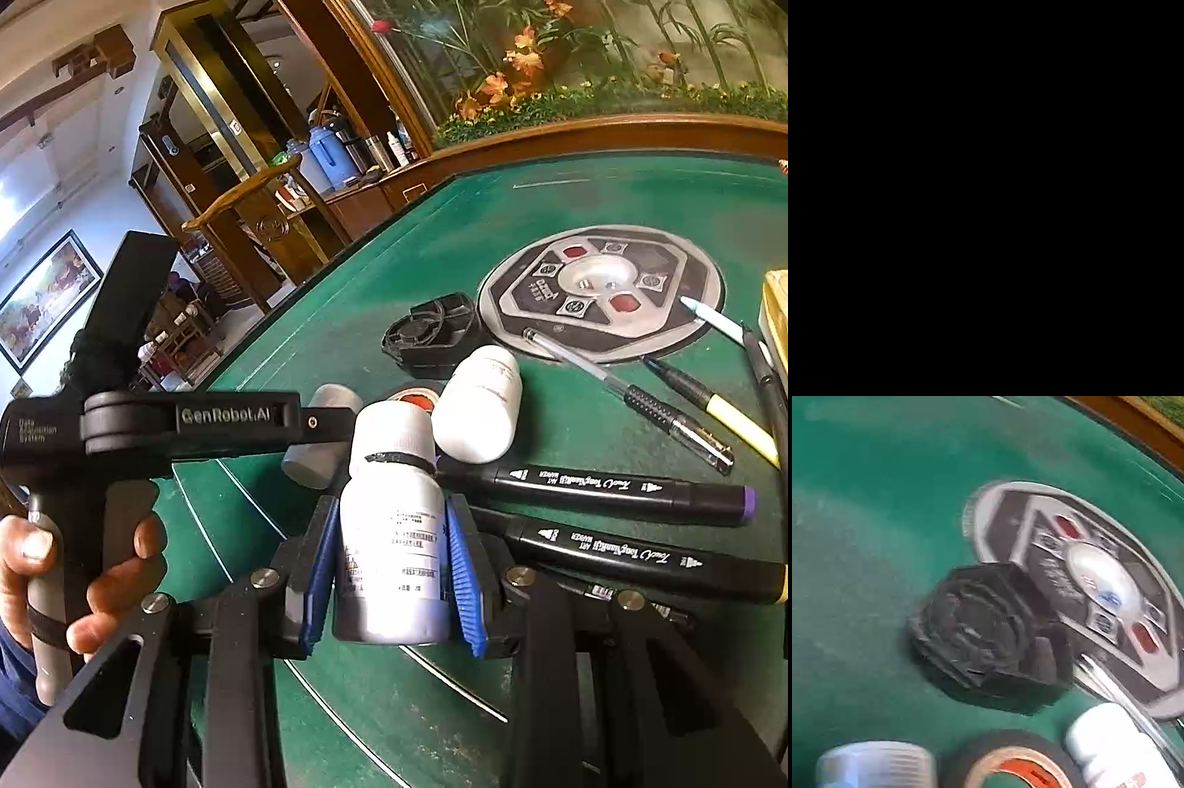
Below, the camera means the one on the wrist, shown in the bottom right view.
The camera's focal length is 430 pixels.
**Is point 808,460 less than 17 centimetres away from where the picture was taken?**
no

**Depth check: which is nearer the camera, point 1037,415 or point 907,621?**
point 907,621

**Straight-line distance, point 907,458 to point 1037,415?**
about 24.9 centimetres

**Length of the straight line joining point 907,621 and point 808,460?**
about 12.3 centimetres

